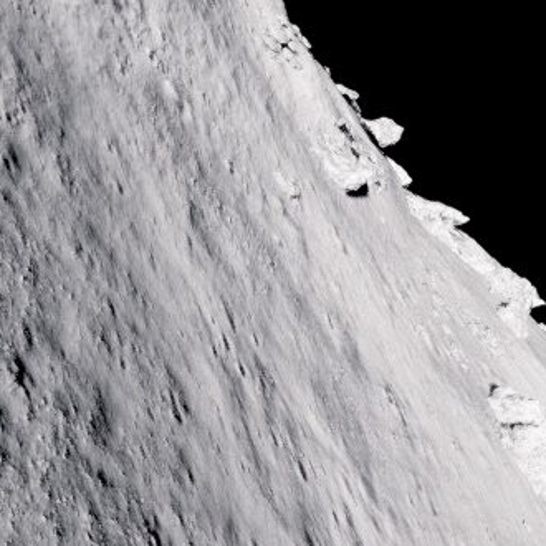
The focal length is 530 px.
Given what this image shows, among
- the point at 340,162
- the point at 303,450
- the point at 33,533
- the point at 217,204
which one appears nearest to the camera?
the point at 33,533

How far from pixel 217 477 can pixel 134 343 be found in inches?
144

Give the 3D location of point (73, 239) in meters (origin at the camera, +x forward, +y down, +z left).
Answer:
(11.51, -0.76, 4.55)

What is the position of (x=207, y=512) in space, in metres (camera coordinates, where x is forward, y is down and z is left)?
(10.84, 5.07, 1.41)

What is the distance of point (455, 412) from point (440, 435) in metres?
3.92

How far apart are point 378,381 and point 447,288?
2439cm

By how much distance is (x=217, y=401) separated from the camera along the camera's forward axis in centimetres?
1396

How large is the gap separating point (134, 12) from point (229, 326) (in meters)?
14.8

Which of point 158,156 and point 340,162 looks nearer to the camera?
point 158,156

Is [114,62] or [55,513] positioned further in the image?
[114,62]

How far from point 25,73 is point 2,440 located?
10.0 m

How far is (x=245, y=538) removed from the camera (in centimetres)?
1169

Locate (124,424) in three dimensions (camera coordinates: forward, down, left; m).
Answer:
(9.79, 2.95, 2.89)

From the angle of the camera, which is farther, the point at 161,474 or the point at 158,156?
the point at 158,156

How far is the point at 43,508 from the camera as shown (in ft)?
23.1

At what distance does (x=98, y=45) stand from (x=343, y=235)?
20.4m

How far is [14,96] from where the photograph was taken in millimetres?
12078

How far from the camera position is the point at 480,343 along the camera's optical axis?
4470 cm

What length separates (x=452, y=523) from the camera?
2389cm

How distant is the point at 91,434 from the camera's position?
8.78m

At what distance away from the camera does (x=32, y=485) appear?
7.06 m

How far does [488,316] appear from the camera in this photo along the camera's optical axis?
2043 inches

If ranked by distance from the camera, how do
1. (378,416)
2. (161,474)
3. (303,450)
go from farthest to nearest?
1. (378,416)
2. (303,450)
3. (161,474)
